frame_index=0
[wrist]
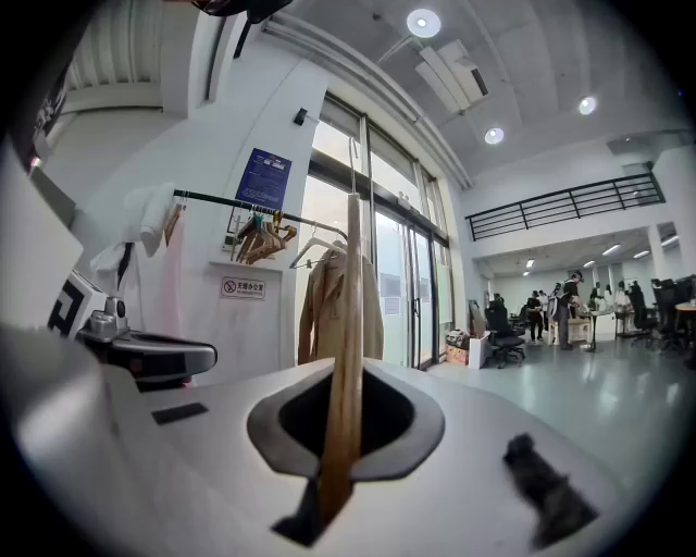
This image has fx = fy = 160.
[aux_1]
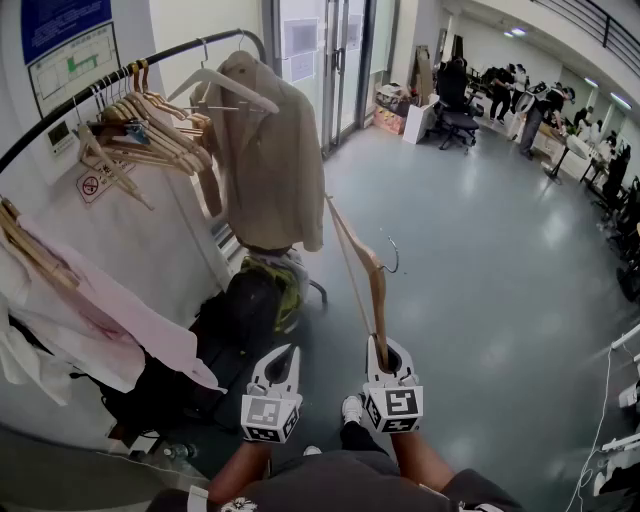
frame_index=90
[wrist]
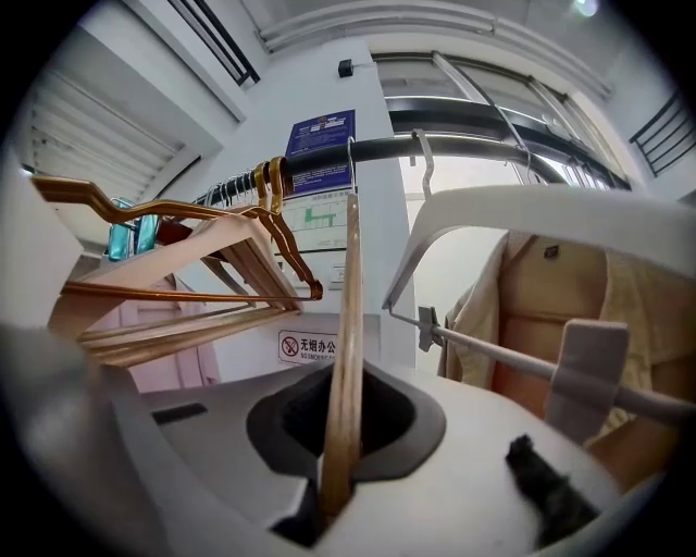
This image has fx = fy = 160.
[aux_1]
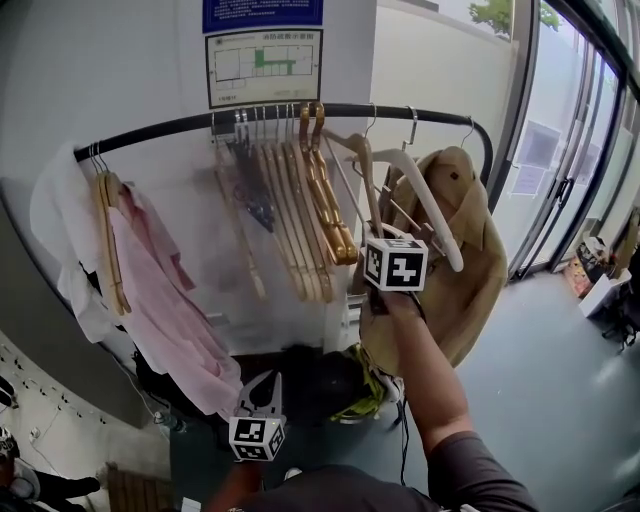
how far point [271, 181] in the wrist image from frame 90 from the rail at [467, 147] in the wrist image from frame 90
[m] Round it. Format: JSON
{"value_m": 0.2}
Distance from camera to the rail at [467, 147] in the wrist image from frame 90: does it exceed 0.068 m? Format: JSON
{"value": true}
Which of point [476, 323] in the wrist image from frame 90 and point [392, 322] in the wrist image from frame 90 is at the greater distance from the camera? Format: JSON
{"value": "point [392, 322] in the wrist image from frame 90"}
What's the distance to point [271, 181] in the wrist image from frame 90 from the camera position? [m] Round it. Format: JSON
{"value_m": 0.2}
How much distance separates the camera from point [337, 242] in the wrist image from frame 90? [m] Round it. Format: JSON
{"value_m": 0.5}
